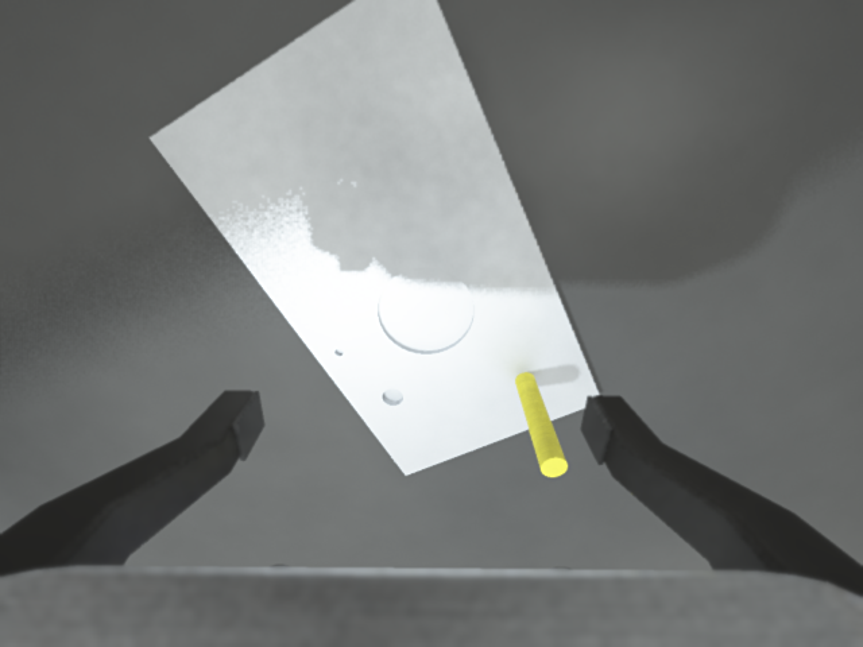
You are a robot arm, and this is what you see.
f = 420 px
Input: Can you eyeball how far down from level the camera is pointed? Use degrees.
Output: 62
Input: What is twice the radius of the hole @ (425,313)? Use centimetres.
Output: 4.4
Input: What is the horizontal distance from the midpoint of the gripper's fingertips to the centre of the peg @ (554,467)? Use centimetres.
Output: 6.7
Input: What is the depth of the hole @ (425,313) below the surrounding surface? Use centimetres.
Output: 0.3
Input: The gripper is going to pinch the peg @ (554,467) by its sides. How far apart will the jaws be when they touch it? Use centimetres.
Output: 1.0
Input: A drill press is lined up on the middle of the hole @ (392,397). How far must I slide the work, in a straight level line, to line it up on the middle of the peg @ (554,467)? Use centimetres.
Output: 6.6
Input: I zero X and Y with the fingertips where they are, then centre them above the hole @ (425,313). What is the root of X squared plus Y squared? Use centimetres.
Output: 1.0
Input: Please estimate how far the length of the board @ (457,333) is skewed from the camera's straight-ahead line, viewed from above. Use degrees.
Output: 27
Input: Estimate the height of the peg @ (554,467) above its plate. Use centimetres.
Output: 5.6
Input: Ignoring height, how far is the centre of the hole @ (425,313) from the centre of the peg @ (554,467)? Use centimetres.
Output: 6.1
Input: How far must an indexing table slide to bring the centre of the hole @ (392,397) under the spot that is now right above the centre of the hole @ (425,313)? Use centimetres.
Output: 5.0
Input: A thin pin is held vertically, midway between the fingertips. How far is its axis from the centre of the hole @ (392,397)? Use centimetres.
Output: 6.0
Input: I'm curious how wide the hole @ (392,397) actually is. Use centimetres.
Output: 1.1
